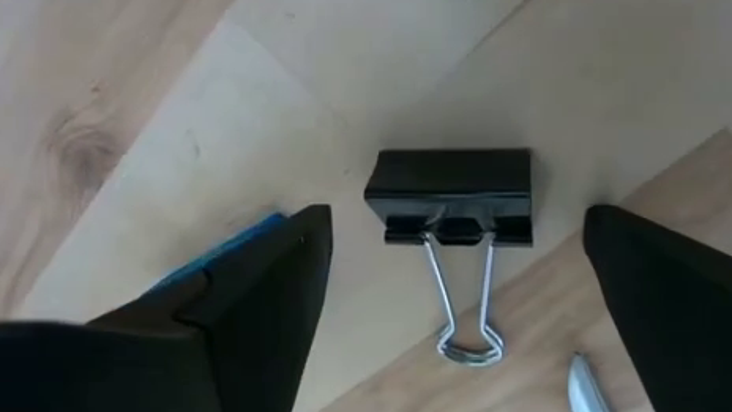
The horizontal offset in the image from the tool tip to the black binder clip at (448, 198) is 0.2 inches to the left.
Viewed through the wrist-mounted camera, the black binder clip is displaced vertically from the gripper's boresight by 0.6 inches up.
